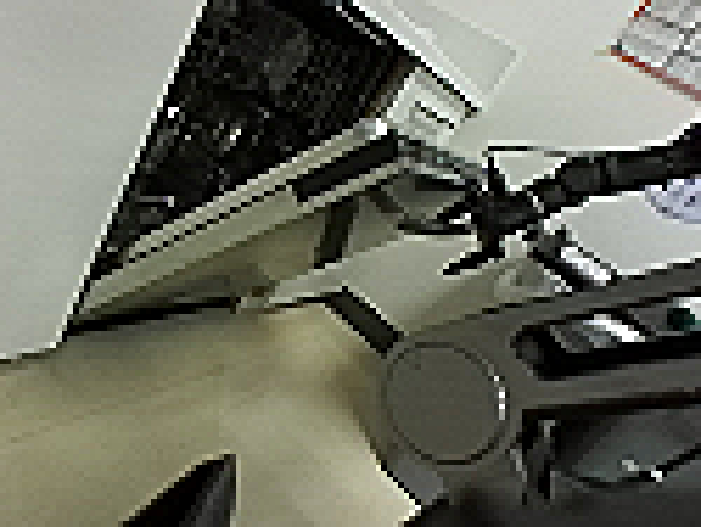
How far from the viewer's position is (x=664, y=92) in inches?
61.11

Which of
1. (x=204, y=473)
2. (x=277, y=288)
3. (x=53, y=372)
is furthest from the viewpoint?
(x=277, y=288)

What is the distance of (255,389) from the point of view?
1.352m

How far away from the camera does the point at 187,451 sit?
104.3 centimetres

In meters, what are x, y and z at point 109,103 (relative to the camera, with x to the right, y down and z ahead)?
(-0.343, -0.228, 0.695)

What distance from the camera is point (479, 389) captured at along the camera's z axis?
0.440 metres

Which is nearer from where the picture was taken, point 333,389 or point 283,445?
point 283,445

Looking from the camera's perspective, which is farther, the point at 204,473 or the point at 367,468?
the point at 367,468

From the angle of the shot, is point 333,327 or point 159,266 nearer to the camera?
point 159,266

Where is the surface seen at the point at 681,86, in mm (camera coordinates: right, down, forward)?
(944, -508, 1536)

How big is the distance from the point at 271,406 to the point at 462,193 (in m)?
0.777

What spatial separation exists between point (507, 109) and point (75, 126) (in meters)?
1.384

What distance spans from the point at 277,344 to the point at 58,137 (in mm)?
1032

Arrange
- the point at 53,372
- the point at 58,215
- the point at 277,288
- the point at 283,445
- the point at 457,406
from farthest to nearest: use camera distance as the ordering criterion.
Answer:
the point at 277,288
the point at 283,445
the point at 53,372
the point at 58,215
the point at 457,406

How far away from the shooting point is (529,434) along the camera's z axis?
1.363ft

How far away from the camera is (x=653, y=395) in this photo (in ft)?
1.220

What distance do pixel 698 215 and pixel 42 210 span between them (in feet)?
5.568

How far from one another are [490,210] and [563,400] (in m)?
0.492

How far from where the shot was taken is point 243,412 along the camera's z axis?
1246 mm

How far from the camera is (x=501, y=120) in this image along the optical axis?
67.36 inches

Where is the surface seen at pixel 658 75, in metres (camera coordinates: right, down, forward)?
(0.893, -0.548, 1.553)

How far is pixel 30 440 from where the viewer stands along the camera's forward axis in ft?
2.854

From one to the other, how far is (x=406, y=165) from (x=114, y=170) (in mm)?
448
